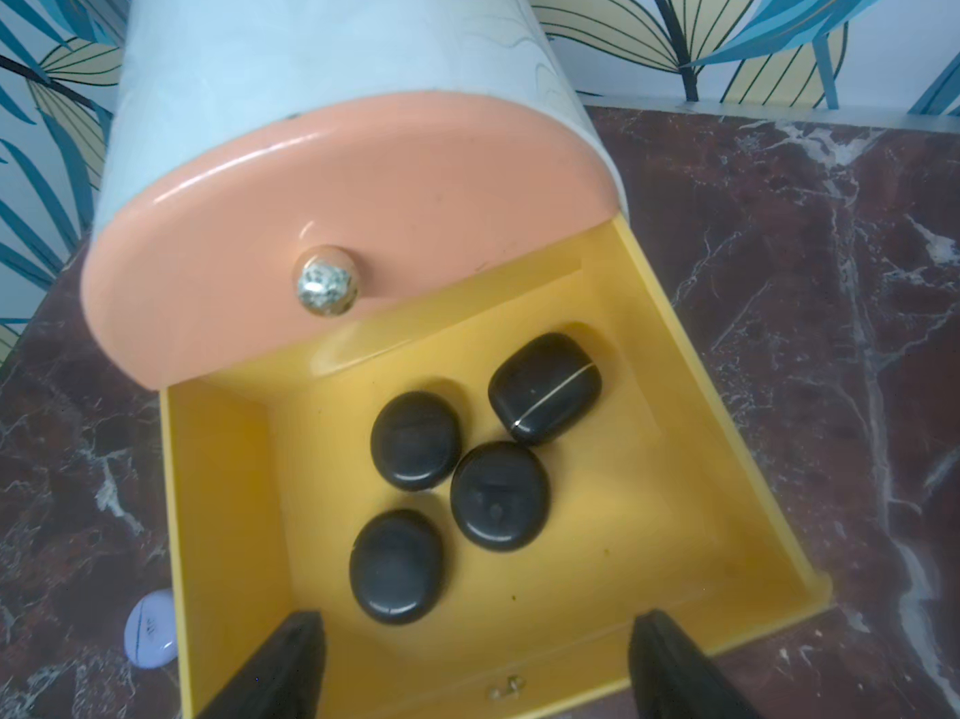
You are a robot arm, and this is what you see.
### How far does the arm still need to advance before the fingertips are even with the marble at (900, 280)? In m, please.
Ignoring sideways offset, the marble at (900, 280) is ahead of the fingertips along the tool axis by 0.250 m.

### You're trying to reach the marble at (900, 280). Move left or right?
With respect to the fingers, the marble at (900, 280) is located on the right.

